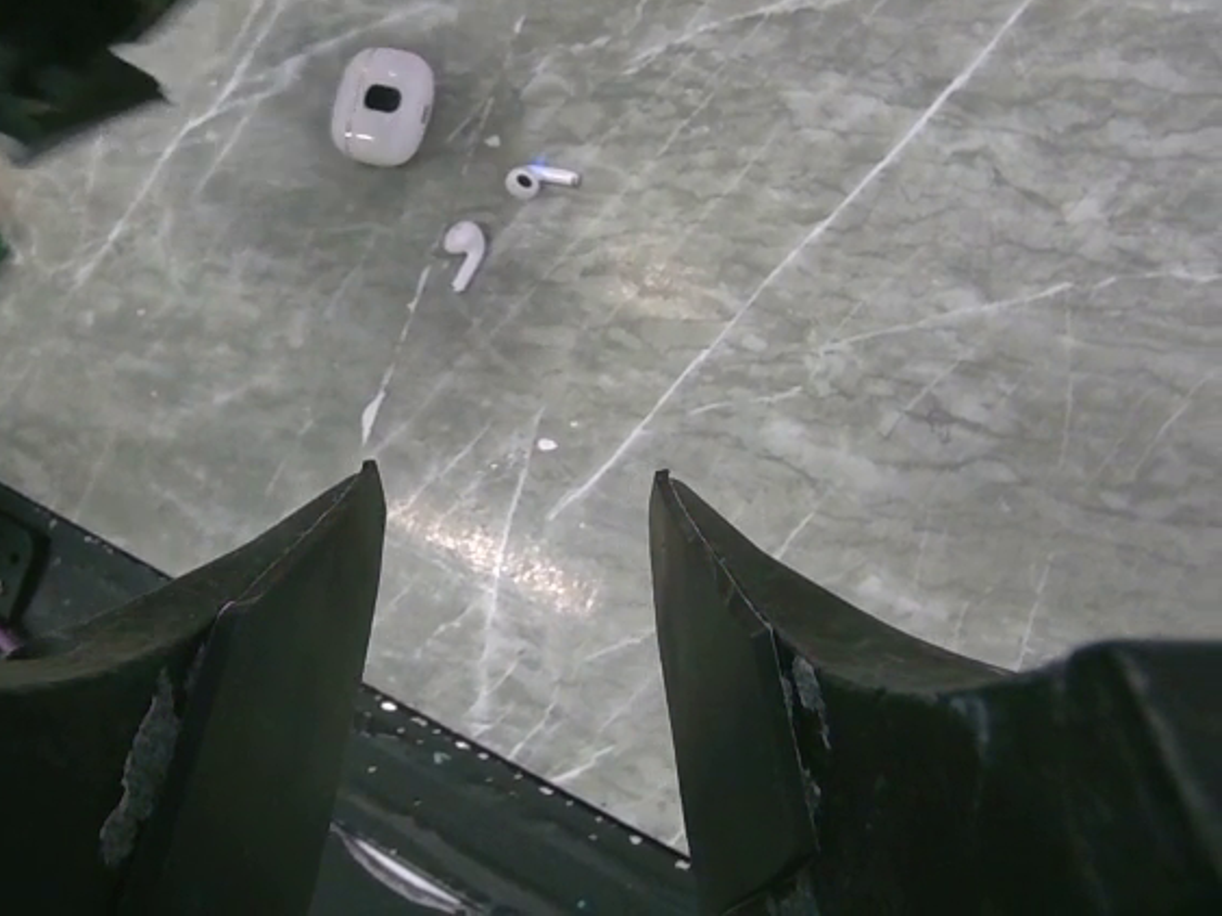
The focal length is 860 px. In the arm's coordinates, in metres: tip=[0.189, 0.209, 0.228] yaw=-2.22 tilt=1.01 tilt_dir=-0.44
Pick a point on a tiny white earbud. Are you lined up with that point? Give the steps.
Tiny white earbud: pixel (467, 242)
Where the gripper would land, going straight down: (706, 485)
Error right in the image ≈ -0.103 m
Error up in the image ≈ 0.109 m
Image right, in the arm's axes = (cos(yaw), sin(yaw)) = (cos(-2.22), sin(-2.22)) = (-0.605, -0.797)
Image up, in the arm's axes = (-sin(yaw), cos(yaw)) = (0.797, -0.605)
Move = error right × image right + error up × image up = -0.103 × (-0.605, -0.797) + 0.109 × (0.797, -0.605) = (0.149, 0.016) m
Target = tip + move = (0.189, 0.209) + (0.149, 0.016) = (0.338, 0.225) m
Distance to move = √(0.149² + 0.016²) = 0.150 m
Lined up (within 0.02 m)? 0.150 ≥ 0.02, so no
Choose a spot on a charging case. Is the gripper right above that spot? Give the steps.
Charging case: pixel (385, 96)
Where the gripper would land, going straight down: (706, 485)
Error right in the image ≈ -0.137 m
Error up in the image ≈ 0.176 m
Image right, in the arm's axes = (cos(yaw), sin(yaw)) = (cos(-2.22), sin(-2.22)) = (-0.605, -0.797)
Image up, in the arm's axes = (-sin(yaw), cos(yaw)) = (0.797, -0.605)
Move = error right × image right + error up × image up = -0.137 × (-0.605, -0.797) + 0.176 × (0.797, -0.605) = (0.223, 0.003) m
Target = tip + move = (0.189, 0.209) + (0.223, 0.003) = (0.412, 0.212) m
Distance to move = √(0.223² + 0.003²) = 0.223 m
Lined up (within 0.02 m)? 0.223 ≥ 0.02, so no
